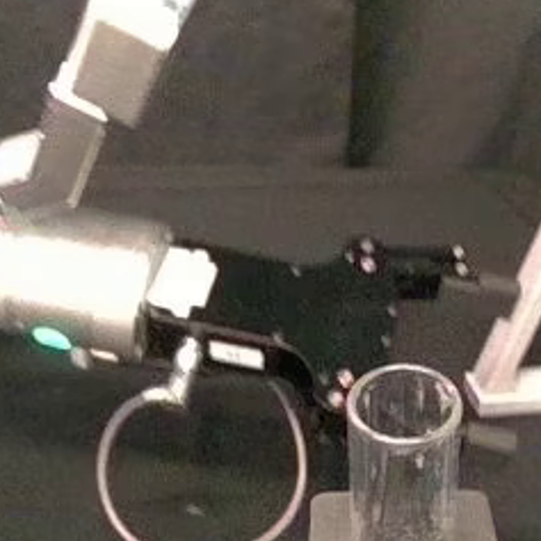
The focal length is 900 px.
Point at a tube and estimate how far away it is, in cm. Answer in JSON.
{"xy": [402, 407], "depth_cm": 13.7}
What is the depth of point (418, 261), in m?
0.39
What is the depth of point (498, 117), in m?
0.83
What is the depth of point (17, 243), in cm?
34.3
